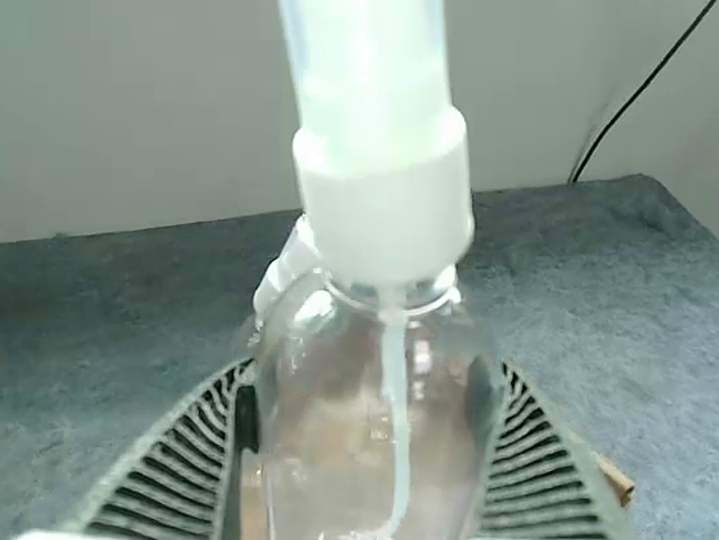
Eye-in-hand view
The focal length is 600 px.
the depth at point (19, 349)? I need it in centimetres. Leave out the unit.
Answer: 34.4
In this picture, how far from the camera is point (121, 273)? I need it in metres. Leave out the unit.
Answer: 0.397
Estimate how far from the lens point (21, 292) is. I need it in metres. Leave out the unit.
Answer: 0.378
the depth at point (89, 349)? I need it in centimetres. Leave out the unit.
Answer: 34.7
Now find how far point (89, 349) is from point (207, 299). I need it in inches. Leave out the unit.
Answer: 2.9
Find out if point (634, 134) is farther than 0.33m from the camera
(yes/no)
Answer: Yes.
